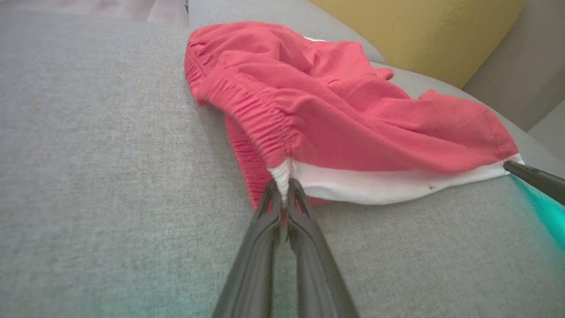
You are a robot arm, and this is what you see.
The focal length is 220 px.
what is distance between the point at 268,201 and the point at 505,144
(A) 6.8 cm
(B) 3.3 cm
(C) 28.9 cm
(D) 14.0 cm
(C)
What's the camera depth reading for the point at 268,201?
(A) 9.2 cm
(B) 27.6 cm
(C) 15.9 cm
(A)
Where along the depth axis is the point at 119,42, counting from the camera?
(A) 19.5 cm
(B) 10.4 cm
(A)
